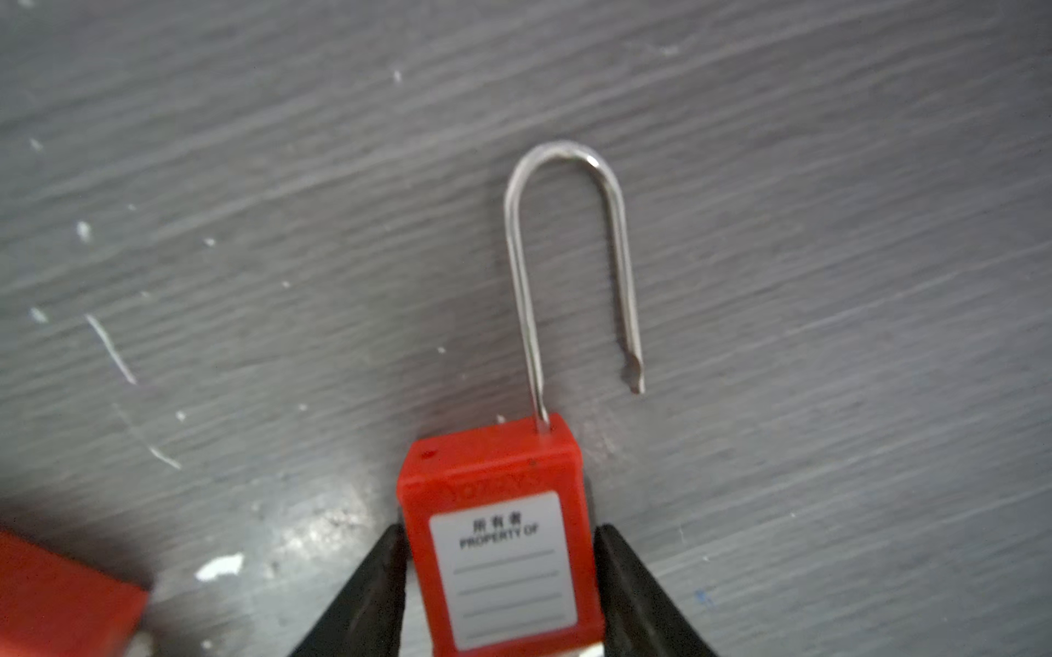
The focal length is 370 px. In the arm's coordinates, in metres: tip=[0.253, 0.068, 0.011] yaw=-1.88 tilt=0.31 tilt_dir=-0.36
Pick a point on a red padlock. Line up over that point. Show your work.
Red padlock: pixel (491, 484)
Where the gripper would land: (498, 540)
Gap right in the picture ≈ -0.002 m
Gap up in the picture ≈ 0.022 m
Picture right, in the arm's axes = (cos(yaw), sin(yaw)) = (cos(-1.88), sin(-1.88)) = (-0.304, -0.953)
Picture up, in the arm's axes = (-sin(yaw), cos(yaw)) = (0.953, -0.304)
Move = gap right * picture right + gap up * picture up = -0.002 * (-0.304, -0.953) + 0.022 * (0.953, -0.304) = (0.022, -0.005) m
New position = tip + move = (0.253, 0.068) + (0.022, -0.005) = (0.275, 0.063) m
Distance to move = sqrt(0.022^2 + (-0.005)^2) = 0.023 m
Lined up before moving (within 0.02 m)? 0.023 >= 0.02, so no
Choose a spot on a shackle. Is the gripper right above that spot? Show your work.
Shackle: pixel (549, 151)
Where the gripper would land: (498, 540)
Gap right in the picture ≈ 0.012 m
Gap up in the picture ≈ 0.089 m
Picture right, in the arm's axes = (cos(yaw), sin(yaw)) = (cos(-1.88), sin(-1.88)) = (-0.304, -0.953)
Picture up, in the arm's axes = (-sin(yaw), cos(yaw)) = (0.953, -0.304)
Move = gap right * picture right + gap up * picture up = 0.012 * (-0.304, -0.953) + 0.089 * (0.953, -0.304) = (0.081, -0.038) m
New position = tip + move = (0.253, 0.068) + (0.081, -0.038) = (0.334, 0.030) m
Distance to move = sqrt(0.081^2 + (-0.038)^2) = 0.089 m
Lined up (within 0.02 m)? 0.089 >= 0.02, so no
